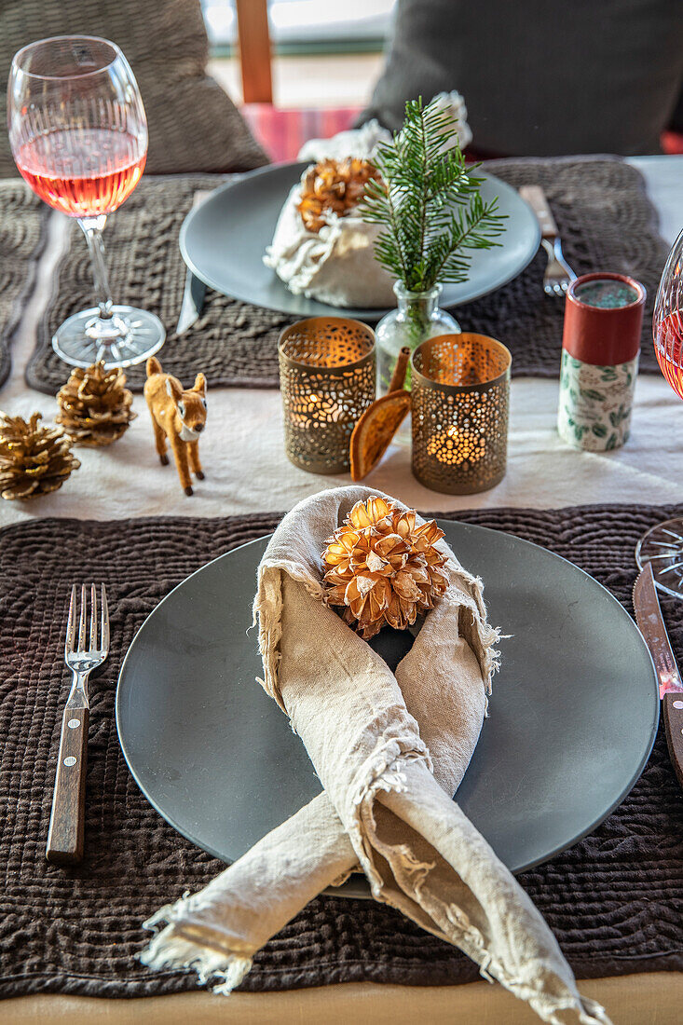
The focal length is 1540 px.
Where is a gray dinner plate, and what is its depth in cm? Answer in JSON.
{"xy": [518, 751], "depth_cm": 74.3}
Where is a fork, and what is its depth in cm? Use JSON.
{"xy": [75, 727], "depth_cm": 78.3}
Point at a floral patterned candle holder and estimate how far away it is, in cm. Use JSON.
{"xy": [600, 360], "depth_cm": 93.5}
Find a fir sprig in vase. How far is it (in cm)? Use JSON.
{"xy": [424, 226], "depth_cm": 93.6}
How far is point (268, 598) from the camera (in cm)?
76.2
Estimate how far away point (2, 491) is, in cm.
94.6
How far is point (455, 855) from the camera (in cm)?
66.3
